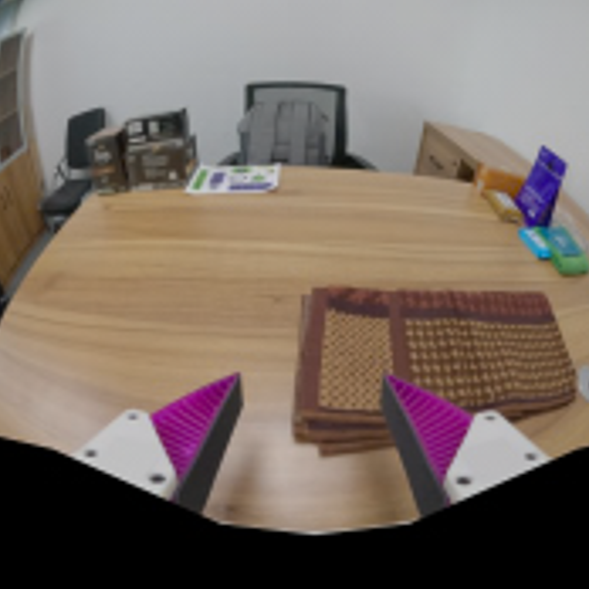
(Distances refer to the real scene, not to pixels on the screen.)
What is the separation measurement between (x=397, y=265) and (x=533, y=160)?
123.9cm

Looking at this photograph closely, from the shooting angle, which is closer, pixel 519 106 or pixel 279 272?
pixel 279 272

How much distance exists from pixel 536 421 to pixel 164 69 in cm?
199.8

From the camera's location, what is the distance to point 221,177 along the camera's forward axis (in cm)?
60.3

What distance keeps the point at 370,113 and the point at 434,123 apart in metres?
0.451

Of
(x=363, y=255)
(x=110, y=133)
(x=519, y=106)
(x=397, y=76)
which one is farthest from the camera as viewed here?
(x=397, y=76)

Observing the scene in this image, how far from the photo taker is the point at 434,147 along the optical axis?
3.606 feet

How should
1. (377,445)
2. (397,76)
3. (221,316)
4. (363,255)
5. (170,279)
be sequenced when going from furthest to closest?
(397,76) > (363,255) > (170,279) > (221,316) > (377,445)

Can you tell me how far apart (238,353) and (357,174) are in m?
0.502

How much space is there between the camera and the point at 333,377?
27.6cm

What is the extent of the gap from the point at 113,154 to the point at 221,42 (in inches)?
47.88

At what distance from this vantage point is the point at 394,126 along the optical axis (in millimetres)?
1480

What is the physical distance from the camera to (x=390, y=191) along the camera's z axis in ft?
1.898

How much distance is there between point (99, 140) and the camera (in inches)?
18.26

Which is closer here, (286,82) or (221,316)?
(221,316)

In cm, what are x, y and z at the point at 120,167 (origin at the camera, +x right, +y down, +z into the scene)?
(-38.7, -26.3, 51.8)

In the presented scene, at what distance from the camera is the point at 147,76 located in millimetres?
1196

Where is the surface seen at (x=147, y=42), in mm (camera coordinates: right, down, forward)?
(-896, -1394, 1033)

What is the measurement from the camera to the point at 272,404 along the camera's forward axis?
0.273 meters

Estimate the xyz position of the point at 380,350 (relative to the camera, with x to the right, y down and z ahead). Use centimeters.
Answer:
(8.9, 6.0, 29.9)

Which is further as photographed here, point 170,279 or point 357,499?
point 170,279

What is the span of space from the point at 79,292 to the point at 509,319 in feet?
1.991

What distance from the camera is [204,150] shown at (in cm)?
157.6
